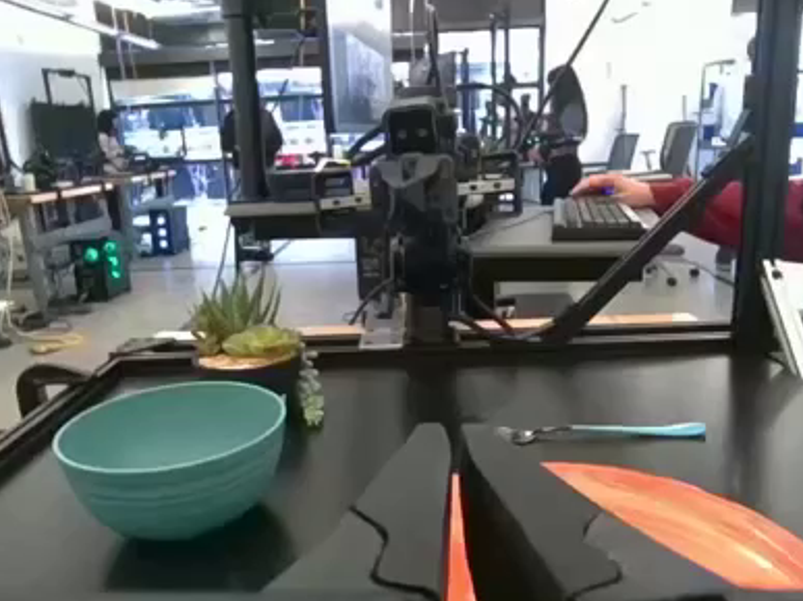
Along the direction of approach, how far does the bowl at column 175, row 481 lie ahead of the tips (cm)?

24.7 cm forward.

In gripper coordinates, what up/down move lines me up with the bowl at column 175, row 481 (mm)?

The gripper should go 158 mm down.

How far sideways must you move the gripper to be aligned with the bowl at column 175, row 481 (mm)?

Roughly 141 mm left.

